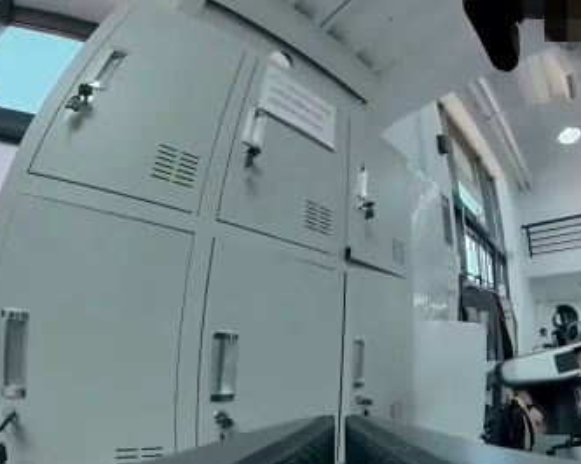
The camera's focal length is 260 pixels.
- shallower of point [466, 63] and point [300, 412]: Point [300, 412]
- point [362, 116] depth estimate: 176 cm
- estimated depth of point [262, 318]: 48 cm
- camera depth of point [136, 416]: 32 cm
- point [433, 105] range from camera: 276 cm
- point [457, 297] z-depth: 202 cm
